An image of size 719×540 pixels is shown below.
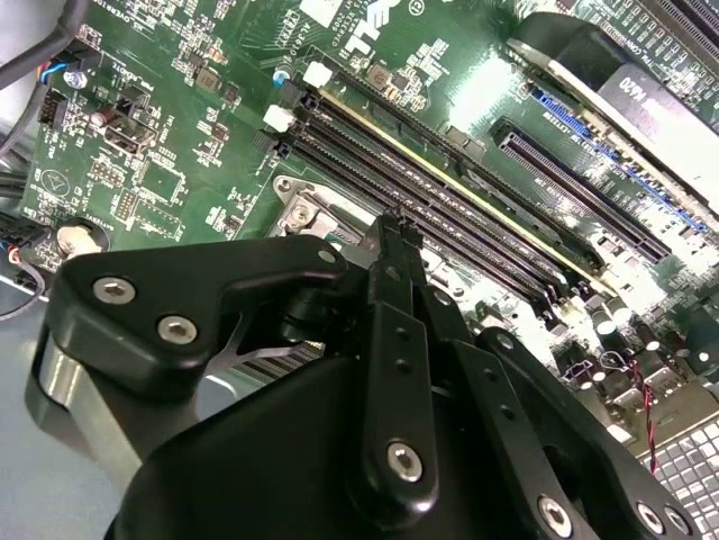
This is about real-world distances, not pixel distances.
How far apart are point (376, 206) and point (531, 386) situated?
105 mm

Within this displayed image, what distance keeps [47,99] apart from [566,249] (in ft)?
0.677

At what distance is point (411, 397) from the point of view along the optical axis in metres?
0.077

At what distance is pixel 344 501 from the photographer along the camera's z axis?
0.202ft

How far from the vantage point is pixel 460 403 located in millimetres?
88

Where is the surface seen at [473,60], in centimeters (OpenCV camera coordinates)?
(4.1, -7.3, 15.6)

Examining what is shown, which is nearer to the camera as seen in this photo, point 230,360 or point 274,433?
point 274,433

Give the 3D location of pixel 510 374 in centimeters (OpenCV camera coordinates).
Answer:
(3.7, 2.6, 10.8)

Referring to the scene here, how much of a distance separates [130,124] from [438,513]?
174 millimetres

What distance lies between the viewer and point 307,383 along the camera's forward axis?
0.079 meters

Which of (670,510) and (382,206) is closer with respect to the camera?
(670,510)

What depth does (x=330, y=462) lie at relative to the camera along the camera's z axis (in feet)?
0.218

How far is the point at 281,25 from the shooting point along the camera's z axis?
154mm

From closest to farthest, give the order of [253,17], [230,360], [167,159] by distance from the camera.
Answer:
[230,360] → [253,17] → [167,159]

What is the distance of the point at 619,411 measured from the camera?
8.85 inches

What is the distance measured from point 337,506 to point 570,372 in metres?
0.196

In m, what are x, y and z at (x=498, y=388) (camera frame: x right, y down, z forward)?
(0.028, 0.024, 0.088)

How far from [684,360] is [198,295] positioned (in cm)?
23.6

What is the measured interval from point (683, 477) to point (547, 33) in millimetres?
201

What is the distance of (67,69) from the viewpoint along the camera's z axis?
0.495 feet

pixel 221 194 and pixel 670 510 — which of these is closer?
pixel 670 510

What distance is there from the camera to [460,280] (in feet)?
0.678

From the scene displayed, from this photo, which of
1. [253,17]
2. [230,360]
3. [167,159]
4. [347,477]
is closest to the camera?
[347,477]
